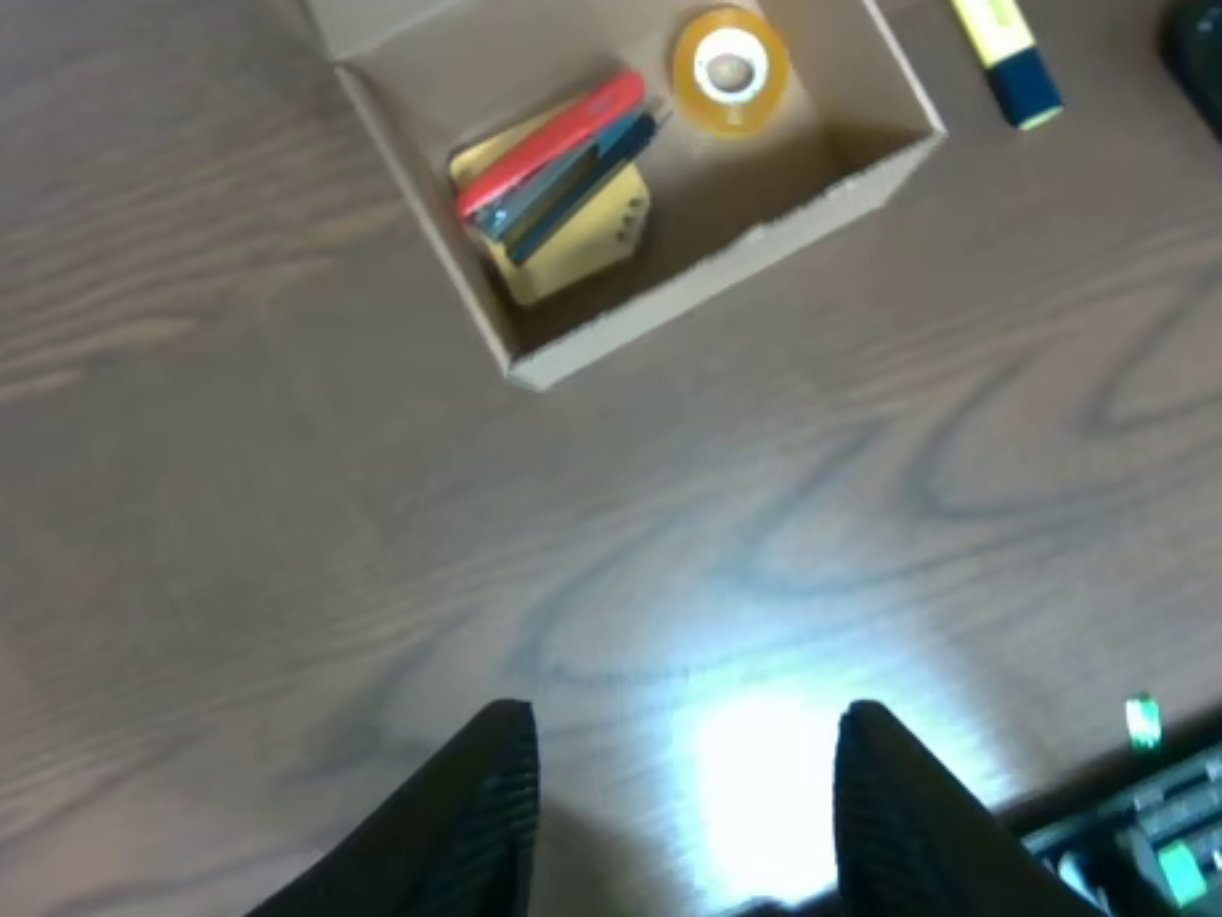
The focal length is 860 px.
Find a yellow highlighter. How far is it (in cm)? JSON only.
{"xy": [1035, 107], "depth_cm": 41.1}
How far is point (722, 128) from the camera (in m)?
0.410
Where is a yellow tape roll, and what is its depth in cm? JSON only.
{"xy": [730, 51], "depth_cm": 40.9}
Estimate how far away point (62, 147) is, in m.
0.415
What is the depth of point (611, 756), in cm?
41.9
